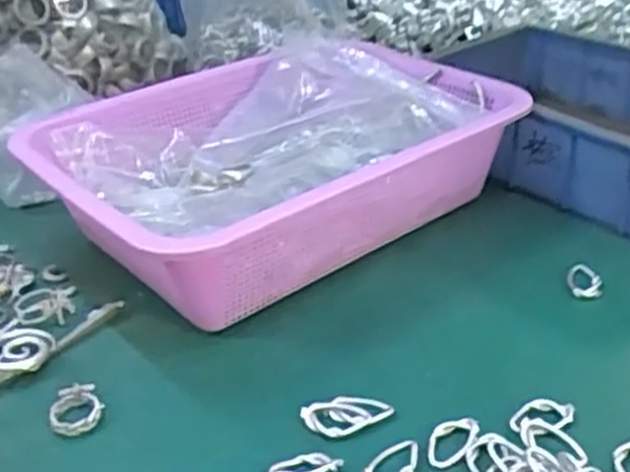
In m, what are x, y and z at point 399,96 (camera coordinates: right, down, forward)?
(0.060, -0.099, 0.534)

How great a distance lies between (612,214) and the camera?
0.504 meters

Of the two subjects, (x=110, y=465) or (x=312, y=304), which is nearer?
(x=110, y=465)

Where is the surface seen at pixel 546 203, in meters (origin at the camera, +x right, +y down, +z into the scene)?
(0.170, -0.024, 0.547)

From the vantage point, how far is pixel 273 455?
0.356 metres

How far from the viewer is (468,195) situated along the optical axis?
0.544 metres

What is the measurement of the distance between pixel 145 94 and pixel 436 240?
0.233 m

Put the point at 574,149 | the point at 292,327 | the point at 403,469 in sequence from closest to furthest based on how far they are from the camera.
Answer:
the point at 403,469, the point at 292,327, the point at 574,149

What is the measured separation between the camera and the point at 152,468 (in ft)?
1.174

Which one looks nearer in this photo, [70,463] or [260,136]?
[70,463]

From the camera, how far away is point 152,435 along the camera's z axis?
0.378 meters

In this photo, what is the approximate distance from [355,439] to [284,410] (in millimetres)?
40

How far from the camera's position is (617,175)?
488 millimetres

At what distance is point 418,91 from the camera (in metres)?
0.536

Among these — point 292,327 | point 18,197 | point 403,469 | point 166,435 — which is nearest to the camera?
point 403,469

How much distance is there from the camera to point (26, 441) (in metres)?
0.376

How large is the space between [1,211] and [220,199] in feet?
0.610

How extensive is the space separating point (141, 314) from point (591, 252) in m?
0.286

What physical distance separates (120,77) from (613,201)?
15.71 inches

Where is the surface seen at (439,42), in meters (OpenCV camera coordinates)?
(0.134, -0.208, 0.809)

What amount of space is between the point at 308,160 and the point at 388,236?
73 millimetres

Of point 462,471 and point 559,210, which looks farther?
point 559,210

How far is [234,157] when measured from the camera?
53.9 centimetres
